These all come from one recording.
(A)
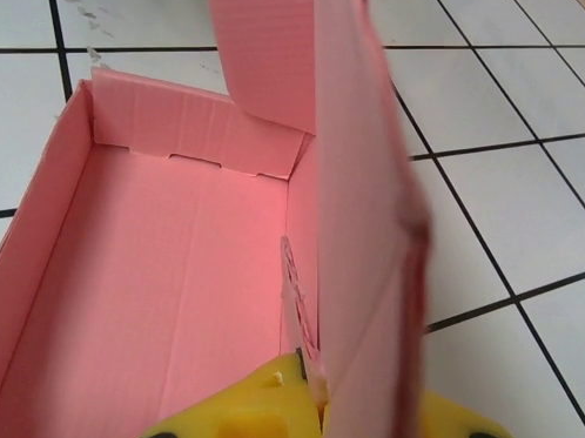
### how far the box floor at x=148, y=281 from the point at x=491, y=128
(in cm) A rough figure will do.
25

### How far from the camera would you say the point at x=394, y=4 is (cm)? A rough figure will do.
37

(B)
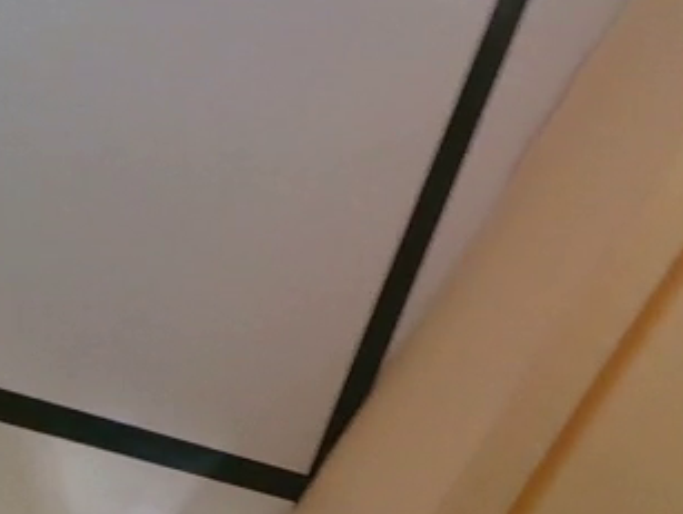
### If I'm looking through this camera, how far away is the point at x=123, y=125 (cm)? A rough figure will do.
10

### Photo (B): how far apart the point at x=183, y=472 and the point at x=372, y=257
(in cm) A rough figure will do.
4

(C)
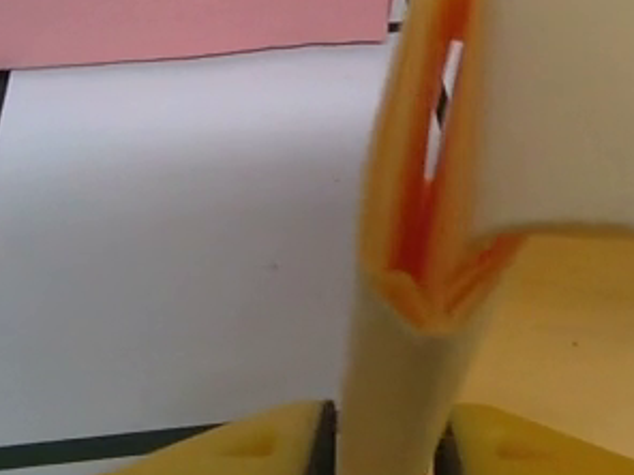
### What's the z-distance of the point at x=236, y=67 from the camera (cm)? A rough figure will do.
20

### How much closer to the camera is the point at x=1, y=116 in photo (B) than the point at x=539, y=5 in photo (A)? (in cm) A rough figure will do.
34

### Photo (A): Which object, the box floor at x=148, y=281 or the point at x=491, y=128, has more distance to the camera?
point at x=491, y=128

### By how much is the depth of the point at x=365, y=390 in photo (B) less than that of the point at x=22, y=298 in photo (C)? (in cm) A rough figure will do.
5

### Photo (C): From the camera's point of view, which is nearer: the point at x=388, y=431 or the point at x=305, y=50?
point at x=388, y=431

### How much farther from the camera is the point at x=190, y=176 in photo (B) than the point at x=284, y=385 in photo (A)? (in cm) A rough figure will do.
3

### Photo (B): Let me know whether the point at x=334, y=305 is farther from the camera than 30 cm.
no

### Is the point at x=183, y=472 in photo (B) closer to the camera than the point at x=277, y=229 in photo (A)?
yes

